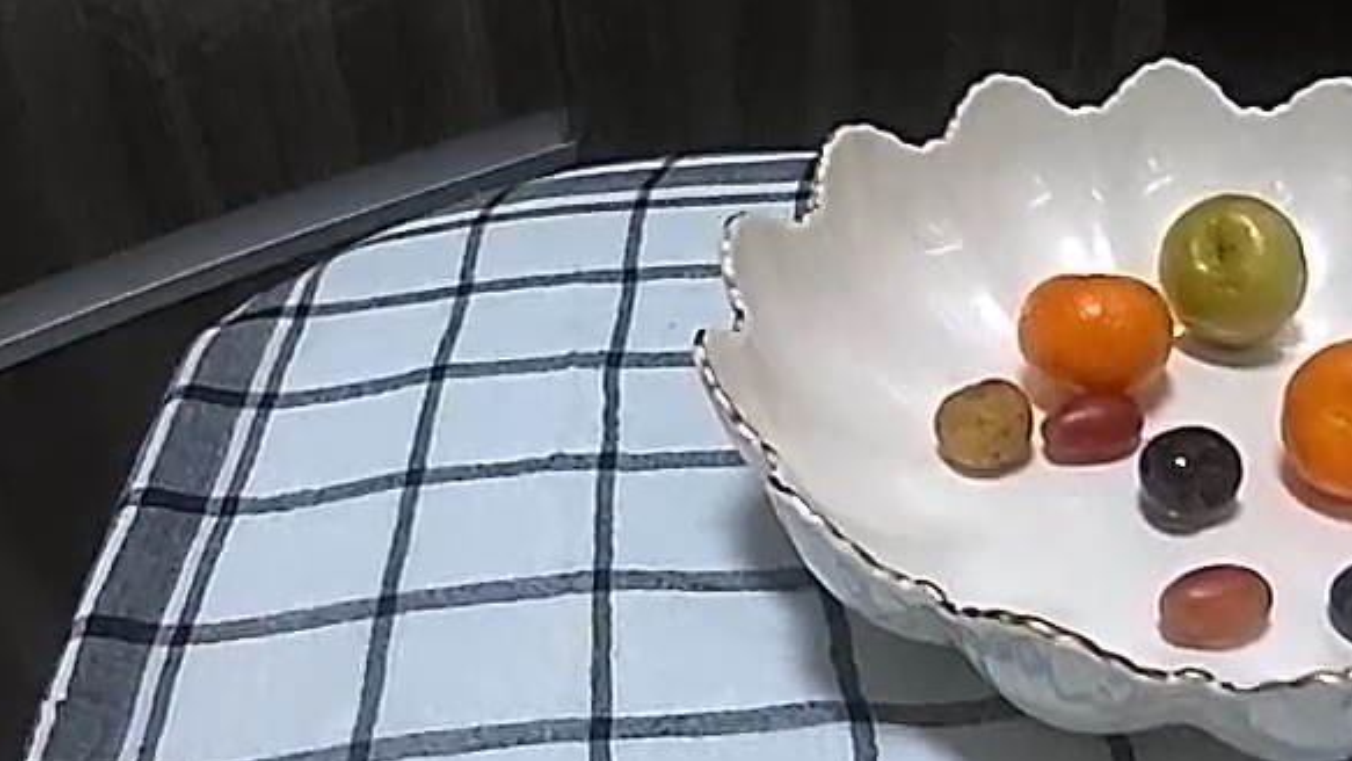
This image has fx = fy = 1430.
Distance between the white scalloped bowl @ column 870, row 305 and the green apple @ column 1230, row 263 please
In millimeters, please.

113 mm

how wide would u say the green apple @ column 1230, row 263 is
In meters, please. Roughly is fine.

roughly 0.05 m

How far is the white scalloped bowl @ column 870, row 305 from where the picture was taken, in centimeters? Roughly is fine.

Roughly 44 cm from the viewpoint.

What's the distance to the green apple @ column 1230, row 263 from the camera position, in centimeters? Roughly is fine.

43 cm or so.

